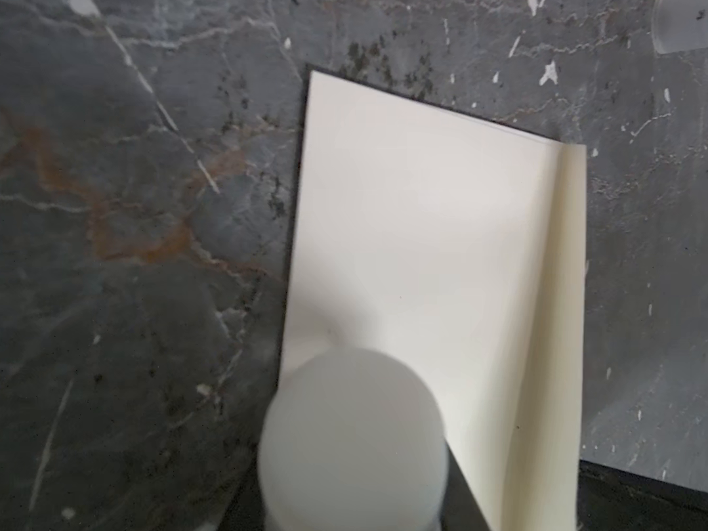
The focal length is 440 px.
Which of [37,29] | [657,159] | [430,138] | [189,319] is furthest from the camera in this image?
[657,159]

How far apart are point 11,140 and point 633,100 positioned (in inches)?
8.70

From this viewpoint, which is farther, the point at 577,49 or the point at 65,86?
the point at 577,49

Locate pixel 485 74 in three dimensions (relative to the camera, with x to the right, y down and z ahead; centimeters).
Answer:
(3.9, -5.3, 12.5)

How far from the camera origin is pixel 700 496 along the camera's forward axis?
0.131 m

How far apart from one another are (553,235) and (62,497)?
6.08 inches

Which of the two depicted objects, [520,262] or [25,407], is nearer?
[25,407]

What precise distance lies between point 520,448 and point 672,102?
0.592 ft

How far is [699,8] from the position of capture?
174 millimetres

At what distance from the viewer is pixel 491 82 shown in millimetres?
127

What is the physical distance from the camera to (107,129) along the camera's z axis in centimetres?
7.1

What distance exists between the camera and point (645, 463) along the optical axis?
274mm

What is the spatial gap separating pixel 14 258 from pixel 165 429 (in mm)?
40

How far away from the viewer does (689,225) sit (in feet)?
0.853

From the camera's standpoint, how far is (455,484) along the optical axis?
0.288ft

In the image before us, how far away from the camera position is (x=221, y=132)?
0.082 m

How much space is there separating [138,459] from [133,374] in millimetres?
15

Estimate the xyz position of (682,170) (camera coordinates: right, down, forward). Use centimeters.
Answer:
(18.2, -5.0, 23.9)

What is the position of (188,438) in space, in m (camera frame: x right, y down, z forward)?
(-0.033, 0.031, 0.092)

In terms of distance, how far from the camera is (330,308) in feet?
0.347

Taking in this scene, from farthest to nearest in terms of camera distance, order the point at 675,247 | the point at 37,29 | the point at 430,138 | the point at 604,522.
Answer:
1. the point at 675,247
2. the point at 604,522
3. the point at 430,138
4. the point at 37,29
